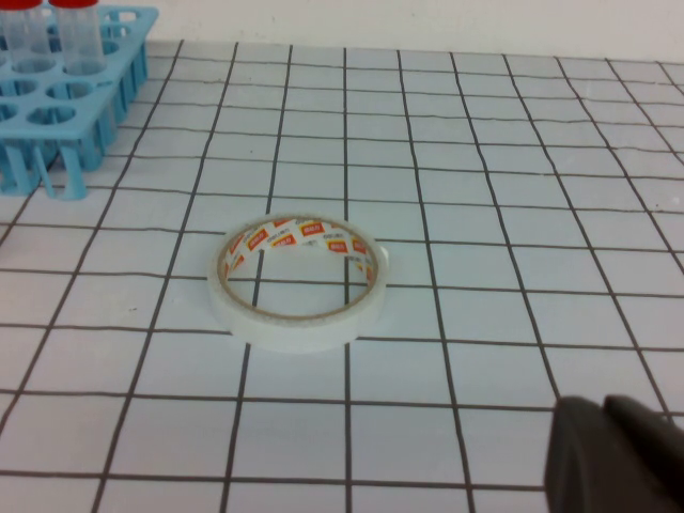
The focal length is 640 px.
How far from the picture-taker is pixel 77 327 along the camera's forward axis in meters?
0.317

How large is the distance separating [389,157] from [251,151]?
10.0 centimetres

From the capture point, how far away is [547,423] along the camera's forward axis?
11.63 inches

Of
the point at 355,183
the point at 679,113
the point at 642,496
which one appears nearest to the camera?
the point at 642,496

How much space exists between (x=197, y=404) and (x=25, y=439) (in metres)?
0.070

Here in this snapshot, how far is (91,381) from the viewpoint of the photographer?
293mm

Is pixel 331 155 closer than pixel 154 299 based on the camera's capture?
No

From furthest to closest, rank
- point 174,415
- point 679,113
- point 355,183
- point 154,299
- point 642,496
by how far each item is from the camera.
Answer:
point 679,113
point 355,183
point 154,299
point 174,415
point 642,496

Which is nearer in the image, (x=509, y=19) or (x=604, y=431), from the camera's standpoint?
(x=604, y=431)

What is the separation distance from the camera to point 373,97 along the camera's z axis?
0.543m

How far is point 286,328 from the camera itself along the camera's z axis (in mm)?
309

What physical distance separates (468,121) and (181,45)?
0.271m

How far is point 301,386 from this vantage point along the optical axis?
0.979 feet

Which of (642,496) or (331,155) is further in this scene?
(331,155)

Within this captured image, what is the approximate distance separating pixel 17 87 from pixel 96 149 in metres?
0.059

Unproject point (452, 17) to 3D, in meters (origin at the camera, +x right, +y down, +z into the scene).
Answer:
(0.113, -0.235, 0.619)

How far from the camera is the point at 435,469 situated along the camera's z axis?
0.892 ft

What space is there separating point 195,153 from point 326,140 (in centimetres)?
9.7

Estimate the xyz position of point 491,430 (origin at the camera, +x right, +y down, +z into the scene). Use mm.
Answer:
(70, 74, 290)

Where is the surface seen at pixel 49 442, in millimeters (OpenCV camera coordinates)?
(-117, 74, 268)

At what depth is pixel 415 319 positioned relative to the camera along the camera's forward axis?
34.2 cm

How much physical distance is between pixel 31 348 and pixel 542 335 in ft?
0.831

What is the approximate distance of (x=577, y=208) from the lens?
43.7 centimetres
